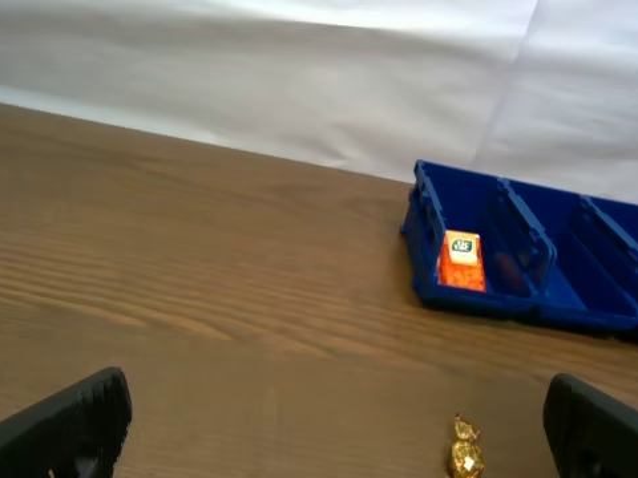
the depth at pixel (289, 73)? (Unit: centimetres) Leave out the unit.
54.2
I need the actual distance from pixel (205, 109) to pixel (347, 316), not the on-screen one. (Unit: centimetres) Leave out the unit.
36.4
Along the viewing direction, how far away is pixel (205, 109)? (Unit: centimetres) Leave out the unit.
57.7
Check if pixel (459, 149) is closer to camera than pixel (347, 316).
no
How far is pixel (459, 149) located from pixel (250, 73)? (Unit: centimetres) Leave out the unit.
29.2
